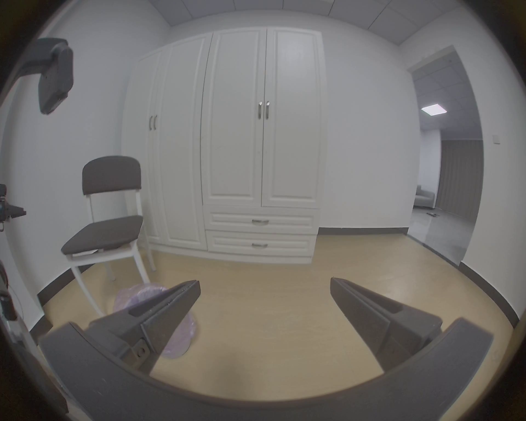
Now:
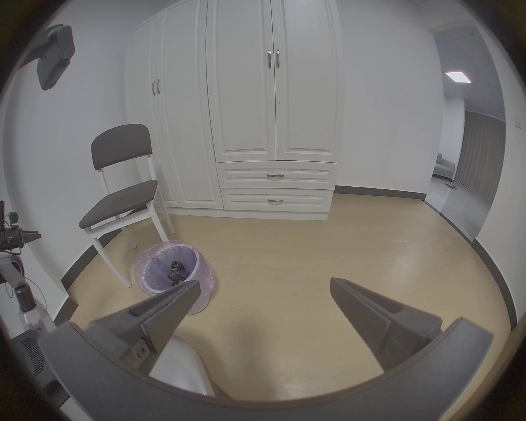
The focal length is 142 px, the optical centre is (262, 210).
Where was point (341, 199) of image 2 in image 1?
[324, 241]
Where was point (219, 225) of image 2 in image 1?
[202, 266]
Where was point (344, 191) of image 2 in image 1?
[327, 233]
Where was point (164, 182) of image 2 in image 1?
[150, 219]
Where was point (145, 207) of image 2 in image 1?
[128, 246]
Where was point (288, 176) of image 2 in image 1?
[273, 222]
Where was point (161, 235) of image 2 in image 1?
[142, 275]
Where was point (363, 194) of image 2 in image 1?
[346, 234]
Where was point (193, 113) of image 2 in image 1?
[185, 154]
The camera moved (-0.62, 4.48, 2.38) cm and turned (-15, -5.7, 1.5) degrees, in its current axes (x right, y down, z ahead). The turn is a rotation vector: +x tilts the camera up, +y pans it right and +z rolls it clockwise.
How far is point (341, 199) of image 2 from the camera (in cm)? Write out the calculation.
In image 1: (324, 241)
Lens distortion: too large to triangulate
Estimated depth ≈ 133.8 cm
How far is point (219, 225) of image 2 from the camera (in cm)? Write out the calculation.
In image 1: (202, 266)
Lens distortion: too large to triangulate
Estimated depth ≈ 105.5 cm
